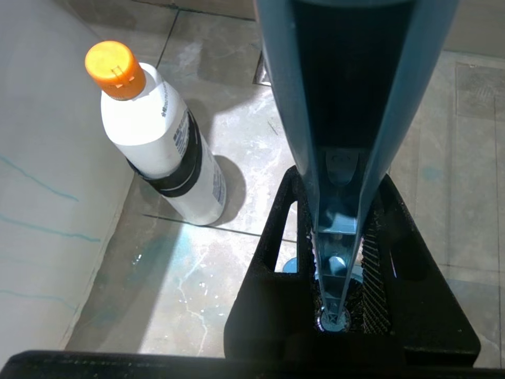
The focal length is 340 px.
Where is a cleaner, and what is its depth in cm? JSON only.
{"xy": [151, 129], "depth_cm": 25.8}
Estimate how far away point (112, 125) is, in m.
0.250
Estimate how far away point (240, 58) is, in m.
0.548
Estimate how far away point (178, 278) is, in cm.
43.4
